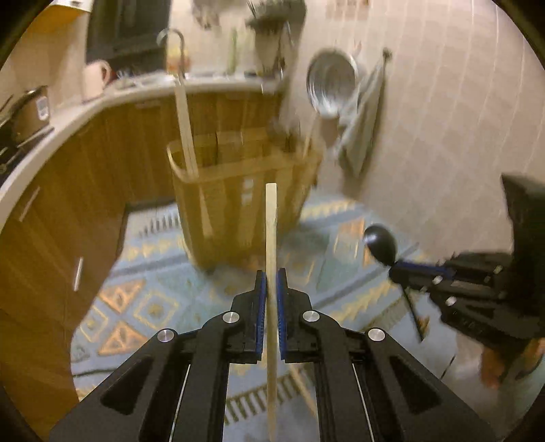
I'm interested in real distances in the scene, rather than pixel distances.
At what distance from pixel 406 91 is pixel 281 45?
75.8cm

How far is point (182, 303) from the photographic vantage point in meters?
0.227

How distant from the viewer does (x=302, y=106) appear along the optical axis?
3.002ft

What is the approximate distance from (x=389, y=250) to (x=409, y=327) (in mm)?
195

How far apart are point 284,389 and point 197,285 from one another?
165 millimetres

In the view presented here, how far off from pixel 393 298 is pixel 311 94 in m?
0.785

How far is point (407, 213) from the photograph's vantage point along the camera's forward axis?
521 mm

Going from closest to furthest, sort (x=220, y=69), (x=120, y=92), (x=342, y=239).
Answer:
1. (x=342, y=239)
2. (x=120, y=92)
3. (x=220, y=69)

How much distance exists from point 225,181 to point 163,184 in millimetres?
1240

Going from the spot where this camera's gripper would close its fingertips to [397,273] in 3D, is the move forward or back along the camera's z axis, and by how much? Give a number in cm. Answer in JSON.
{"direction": "forward", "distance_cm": 3.0}

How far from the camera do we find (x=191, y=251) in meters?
0.265

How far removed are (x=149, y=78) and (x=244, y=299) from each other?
1723 millimetres

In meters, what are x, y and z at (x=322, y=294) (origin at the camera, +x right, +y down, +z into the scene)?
(0.069, 0.097, 0.275)

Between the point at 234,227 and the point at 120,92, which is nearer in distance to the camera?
the point at 234,227

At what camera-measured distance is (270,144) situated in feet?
0.941

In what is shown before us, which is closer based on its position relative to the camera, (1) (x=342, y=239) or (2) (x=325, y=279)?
(2) (x=325, y=279)

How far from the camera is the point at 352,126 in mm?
542

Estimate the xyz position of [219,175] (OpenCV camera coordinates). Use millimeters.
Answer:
(-51, -48, 193)

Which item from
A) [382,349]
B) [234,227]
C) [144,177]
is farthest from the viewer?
[144,177]

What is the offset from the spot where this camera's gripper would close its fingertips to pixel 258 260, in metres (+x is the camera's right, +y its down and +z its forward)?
(-0.020, 0.015, 0.165)

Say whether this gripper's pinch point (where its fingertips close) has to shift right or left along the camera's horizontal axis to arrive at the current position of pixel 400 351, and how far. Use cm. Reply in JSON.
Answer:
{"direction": "right", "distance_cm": 4.6}

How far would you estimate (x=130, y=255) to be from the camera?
0.252m

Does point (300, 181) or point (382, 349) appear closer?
point (382, 349)

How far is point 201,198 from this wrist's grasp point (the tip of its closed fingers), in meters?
0.118

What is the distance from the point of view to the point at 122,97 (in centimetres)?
71.8

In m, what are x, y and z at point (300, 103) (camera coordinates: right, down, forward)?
(0.140, -0.617, 0.928)

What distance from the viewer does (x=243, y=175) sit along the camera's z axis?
209 millimetres
